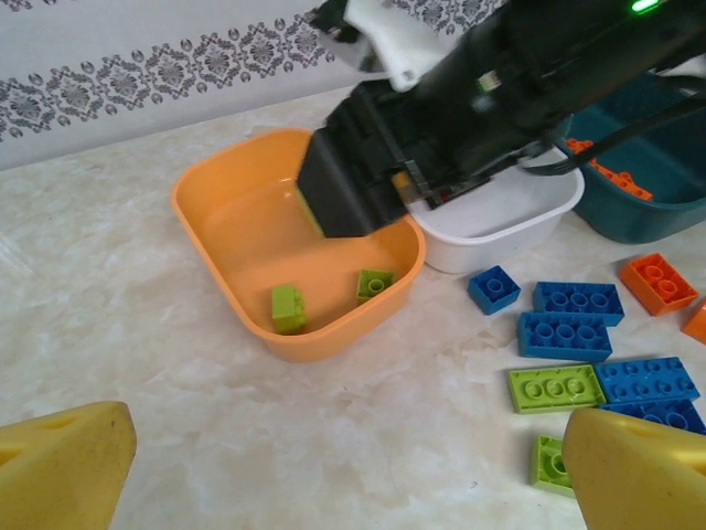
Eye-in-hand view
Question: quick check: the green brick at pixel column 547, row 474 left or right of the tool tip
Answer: Right

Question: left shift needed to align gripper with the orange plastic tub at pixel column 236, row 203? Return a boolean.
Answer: True

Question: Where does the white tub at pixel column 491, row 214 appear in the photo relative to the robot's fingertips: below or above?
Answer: Above

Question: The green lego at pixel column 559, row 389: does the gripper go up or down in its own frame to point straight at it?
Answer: Down

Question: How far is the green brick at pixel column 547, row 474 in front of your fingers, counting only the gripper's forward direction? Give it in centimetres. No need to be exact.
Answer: 13 centimetres

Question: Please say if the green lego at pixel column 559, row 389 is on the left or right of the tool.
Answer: Right

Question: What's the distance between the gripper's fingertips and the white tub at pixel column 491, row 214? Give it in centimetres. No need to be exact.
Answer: 40 centimetres

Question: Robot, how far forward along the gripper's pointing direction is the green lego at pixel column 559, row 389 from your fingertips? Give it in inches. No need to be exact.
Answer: 7 inches

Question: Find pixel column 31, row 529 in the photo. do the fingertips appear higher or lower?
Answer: Higher

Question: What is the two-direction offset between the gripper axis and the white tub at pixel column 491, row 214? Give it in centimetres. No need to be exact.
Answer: 15 centimetres to the right; 7 centimetres down

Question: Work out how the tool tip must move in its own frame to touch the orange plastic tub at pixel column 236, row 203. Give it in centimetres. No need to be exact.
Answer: 12 centimetres to the left; 7 centimetres down; 39 centimetres forward

